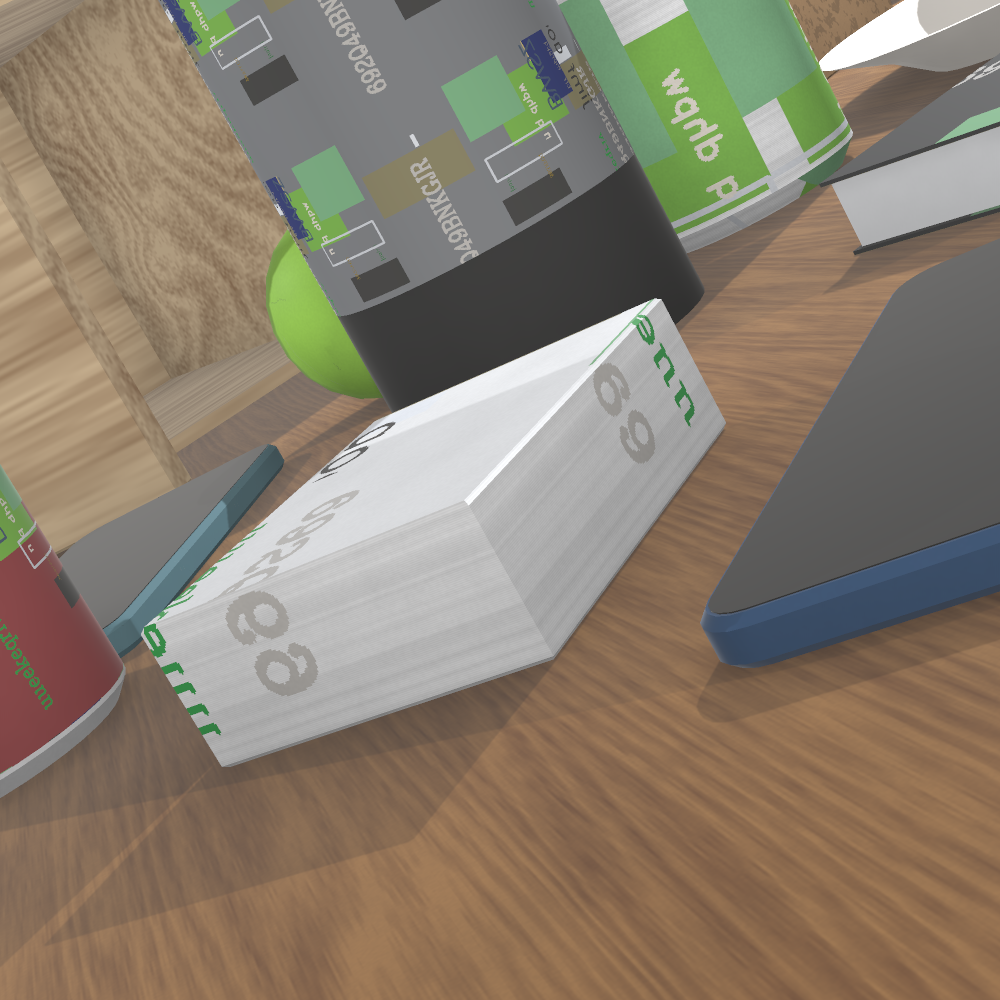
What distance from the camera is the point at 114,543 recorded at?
57.6 centimetres

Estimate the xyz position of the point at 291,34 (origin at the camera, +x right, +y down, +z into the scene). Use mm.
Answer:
(-49, -109, 463)

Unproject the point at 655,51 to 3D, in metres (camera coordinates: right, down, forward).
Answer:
(0.043, -0.125, 0.553)

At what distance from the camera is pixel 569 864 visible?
0.23 metres

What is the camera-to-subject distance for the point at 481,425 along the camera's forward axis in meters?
0.34

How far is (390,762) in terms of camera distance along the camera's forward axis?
0.30 metres

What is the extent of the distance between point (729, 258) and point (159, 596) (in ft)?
0.59

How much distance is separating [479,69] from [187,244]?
1.576 feet

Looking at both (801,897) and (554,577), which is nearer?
(801,897)

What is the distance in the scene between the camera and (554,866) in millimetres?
231

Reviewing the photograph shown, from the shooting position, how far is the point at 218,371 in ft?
3.01

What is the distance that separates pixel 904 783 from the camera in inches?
8.08

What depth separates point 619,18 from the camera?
55.2cm

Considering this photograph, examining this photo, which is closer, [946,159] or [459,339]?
[946,159]

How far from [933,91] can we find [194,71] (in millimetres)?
351

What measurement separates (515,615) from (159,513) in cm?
30.4

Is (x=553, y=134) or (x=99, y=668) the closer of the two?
(x=99, y=668)
